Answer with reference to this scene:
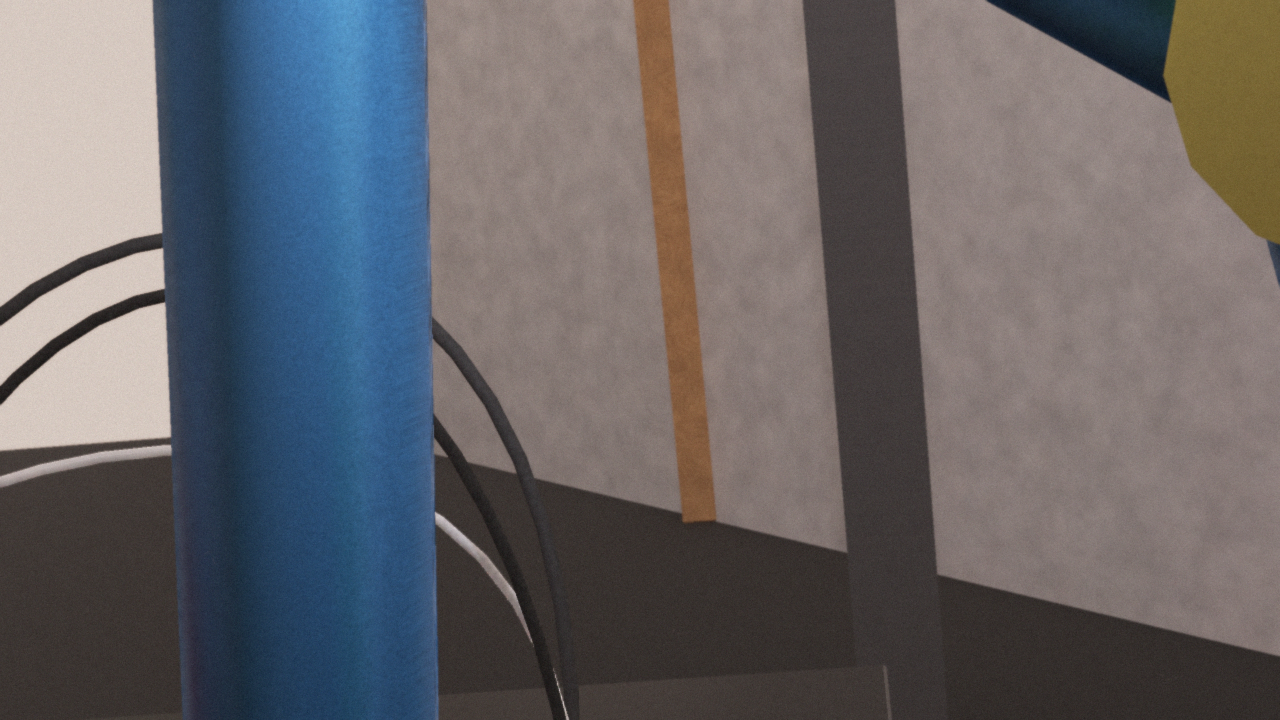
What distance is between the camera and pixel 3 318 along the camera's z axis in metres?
1.090

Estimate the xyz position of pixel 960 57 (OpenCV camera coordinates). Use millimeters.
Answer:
(494, -467, 3570)

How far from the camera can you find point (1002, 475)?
144.70 inches

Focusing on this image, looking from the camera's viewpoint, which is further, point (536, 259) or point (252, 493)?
point (536, 259)

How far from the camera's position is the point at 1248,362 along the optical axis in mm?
3244

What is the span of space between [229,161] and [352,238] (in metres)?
0.042

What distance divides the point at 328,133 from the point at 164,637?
3.359 metres

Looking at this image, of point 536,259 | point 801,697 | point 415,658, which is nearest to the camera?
point 415,658

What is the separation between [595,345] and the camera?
4494 mm

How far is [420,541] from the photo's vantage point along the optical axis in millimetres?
724

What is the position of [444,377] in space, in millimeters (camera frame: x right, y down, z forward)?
(-419, 38, 4962)

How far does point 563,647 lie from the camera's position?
1.104 meters

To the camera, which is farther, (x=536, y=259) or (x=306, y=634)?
(x=536, y=259)

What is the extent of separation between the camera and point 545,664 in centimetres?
105.6

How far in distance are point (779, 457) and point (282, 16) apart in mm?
3479

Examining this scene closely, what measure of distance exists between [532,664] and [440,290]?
1.481 meters

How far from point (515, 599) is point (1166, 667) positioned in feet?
7.903

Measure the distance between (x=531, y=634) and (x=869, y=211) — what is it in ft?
5.947

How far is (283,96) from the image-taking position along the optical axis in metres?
0.667

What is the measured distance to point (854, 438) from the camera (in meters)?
2.864

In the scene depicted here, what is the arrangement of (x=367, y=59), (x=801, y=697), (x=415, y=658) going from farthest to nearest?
(x=801, y=697), (x=415, y=658), (x=367, y=59)

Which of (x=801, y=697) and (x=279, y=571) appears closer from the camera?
(x=279, y=571)

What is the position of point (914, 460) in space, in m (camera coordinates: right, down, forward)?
(0.340, 0.124, 2.864)
